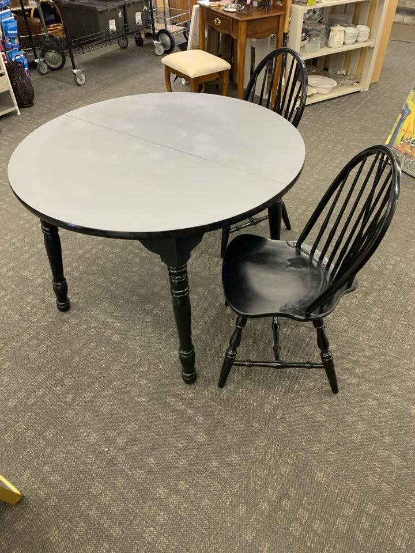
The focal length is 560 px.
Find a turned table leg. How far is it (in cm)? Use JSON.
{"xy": [55, 264], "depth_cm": 234.5}
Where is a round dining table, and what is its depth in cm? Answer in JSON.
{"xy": [155, 180], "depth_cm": 191.2}
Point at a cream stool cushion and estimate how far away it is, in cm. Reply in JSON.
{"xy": [195, 63], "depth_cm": 377.6}
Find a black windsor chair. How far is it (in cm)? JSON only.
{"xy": [312, 263], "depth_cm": 209.6}
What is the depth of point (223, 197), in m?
1.823
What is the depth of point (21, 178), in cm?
191.7
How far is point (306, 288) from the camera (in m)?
1.988
